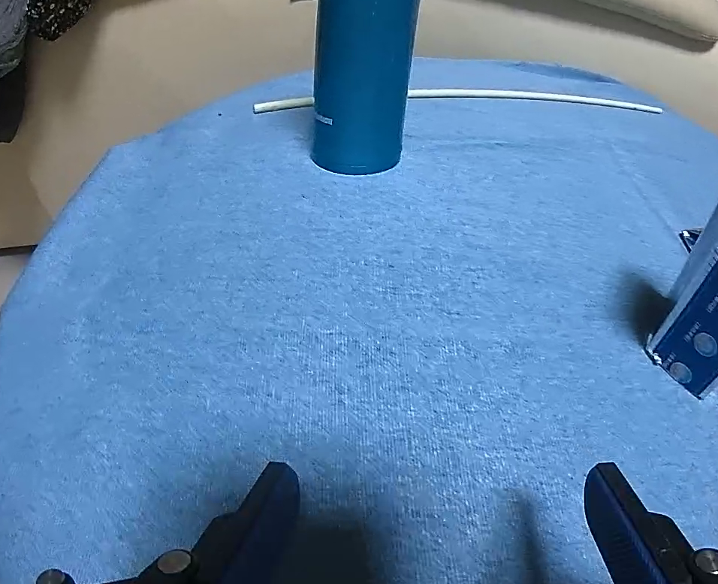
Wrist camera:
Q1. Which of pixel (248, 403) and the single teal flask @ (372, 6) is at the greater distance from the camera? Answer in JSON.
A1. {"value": "single teal flask @ (372, 6)"}

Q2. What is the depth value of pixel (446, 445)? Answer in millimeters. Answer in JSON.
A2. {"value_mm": 161}

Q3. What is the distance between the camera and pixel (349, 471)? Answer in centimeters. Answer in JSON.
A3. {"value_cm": 15.3}

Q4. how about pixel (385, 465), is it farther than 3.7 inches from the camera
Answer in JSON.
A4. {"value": true}

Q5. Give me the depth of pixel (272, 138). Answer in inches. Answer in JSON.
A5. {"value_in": 13.9}

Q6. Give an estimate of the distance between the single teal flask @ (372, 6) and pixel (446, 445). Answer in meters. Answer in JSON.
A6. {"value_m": 0.238}

